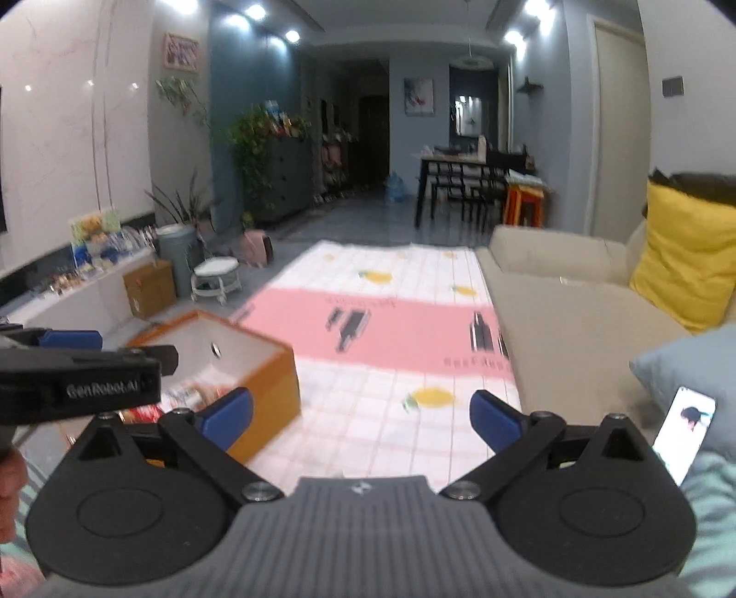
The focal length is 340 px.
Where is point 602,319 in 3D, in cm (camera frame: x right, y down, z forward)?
(59.7, 1.9, 70.9)

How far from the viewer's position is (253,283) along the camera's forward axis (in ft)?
6.573

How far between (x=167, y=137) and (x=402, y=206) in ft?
10.251

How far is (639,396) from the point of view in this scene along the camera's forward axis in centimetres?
45.0

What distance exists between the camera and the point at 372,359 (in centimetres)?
60.0

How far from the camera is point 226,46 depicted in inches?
88.34

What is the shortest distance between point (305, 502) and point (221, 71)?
332.2cm

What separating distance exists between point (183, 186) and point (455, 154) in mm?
2844

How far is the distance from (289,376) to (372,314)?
1.163 ft

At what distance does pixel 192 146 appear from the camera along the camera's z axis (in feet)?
7.250

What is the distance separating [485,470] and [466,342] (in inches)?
23.81

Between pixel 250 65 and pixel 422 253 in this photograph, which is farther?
pixel 250 65

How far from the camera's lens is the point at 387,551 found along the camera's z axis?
0.137 feet

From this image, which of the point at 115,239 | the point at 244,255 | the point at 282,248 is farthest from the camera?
the point at 282,248

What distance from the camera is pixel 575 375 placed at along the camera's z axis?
53.4 cm

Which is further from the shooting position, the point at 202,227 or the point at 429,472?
the point at 202,227

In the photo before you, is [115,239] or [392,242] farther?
[392,242]

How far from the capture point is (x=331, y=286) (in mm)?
897

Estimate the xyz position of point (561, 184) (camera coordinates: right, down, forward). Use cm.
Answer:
(157.4, -100.5, 226.9)

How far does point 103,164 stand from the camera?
1.435 meters

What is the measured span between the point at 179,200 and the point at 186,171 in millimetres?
347

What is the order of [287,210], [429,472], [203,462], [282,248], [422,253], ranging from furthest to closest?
[287,210], [282,248], [422,253], [429,472], [203,462]

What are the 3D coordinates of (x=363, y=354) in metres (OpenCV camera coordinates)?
(0.001, 0.077, 0.612)
